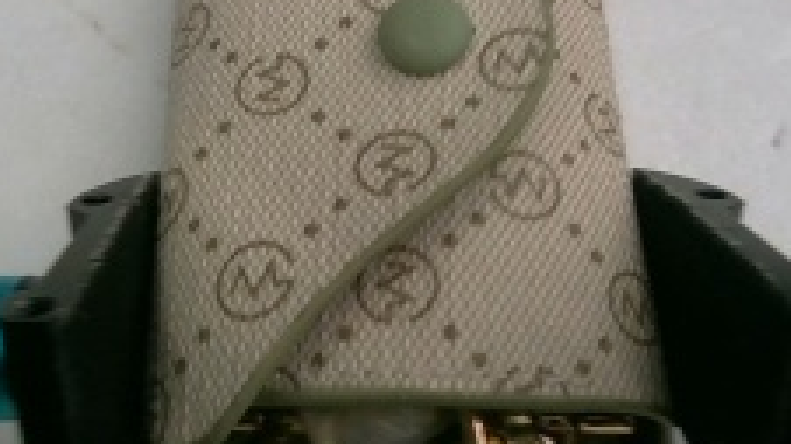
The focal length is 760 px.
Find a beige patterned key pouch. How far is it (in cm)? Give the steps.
Pixel: (411, 365)
Endpoints: (162, 183), (628, 183)
Span in pixels = 628 - 162 = 466 px
Physical span ≈ 5.2 cm
Distance from the camera = focal length × physical span / span in pixels = 760 × 5.2 / 466 = 8.5 cm
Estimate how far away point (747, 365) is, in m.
0.070
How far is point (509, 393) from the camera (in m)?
0.077
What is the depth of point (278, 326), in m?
0.077
